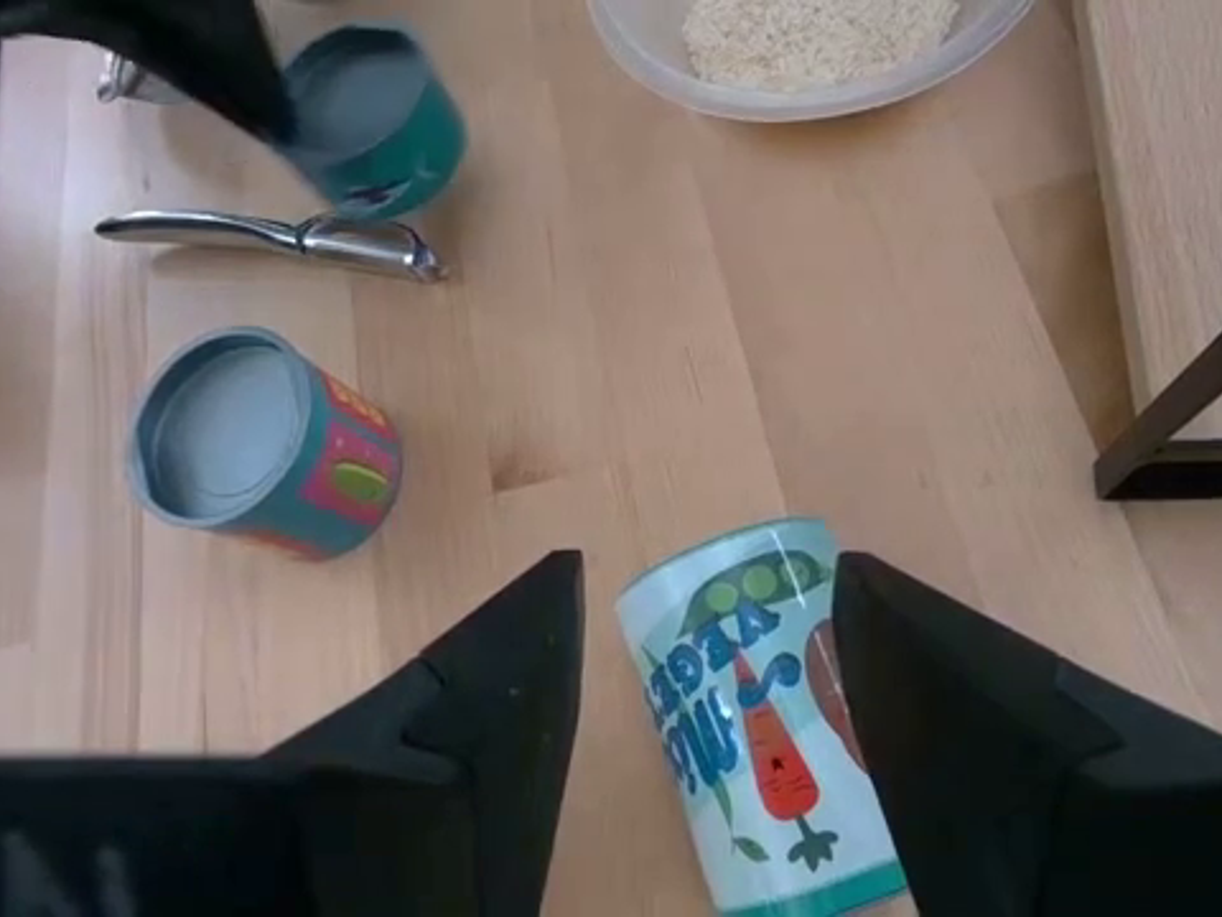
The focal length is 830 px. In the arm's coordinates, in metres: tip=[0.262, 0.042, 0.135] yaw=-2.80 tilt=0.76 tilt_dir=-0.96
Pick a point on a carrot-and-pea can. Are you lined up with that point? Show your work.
Carrot-and-pea can: at (724, 612)
Where the gripper would land if it went straight down: (780, 671)
Error right in the image ≈ -0.012 m
Error up in the image ≈ 0.014 m
Image right, in the arm's axes = (cos(yaw), sin(yaw)) = (cos(-2.80), sin(-2.80)) = (-0.942, -0.335)
Image up, in the arm's axes = (-sin(yaw), cos(yaw)) = (0.335, -0.942)
Move = error right × image right + error up × image up = -0.012 × (-0.942, -0.335) + 0.014 × (0.335, -0.942) = (0.016, -0.009) m
Target = tip + move = (0.262, 0.042) + (0.016, -0.009) = (0.278, 0.033) m
Distance to move = √(0.016² + (-0.009)²) = 0.018 m
Lined up (within 0.02 m)? 0.018 < 0.02, so yes
